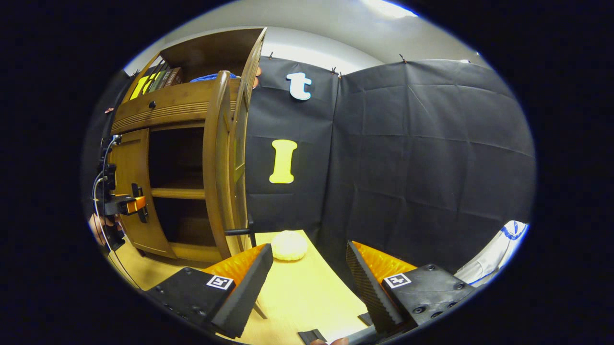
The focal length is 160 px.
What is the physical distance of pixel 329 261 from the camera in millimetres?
1158

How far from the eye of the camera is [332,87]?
1.114m

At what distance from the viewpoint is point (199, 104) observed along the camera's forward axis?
0.986ft

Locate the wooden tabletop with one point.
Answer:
(307, 297)

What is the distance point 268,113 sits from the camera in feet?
3.112

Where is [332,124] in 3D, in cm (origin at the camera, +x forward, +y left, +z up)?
(117.9, -19.7, 47.9)

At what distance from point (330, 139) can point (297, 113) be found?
35.5 cm

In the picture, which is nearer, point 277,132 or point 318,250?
point 277,132

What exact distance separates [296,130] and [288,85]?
0.408 metres

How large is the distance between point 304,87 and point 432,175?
1093 millimetres

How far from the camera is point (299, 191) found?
1.179 m

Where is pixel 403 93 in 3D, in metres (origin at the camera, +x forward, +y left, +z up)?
(0.669, -0.573, 0.568)

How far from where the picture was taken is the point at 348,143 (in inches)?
41.28

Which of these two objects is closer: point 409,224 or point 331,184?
point 409,224

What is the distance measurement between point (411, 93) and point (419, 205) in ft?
2.345

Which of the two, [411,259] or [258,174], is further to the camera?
[258,174]

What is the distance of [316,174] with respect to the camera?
1208 mm

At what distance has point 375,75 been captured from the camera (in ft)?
2.684
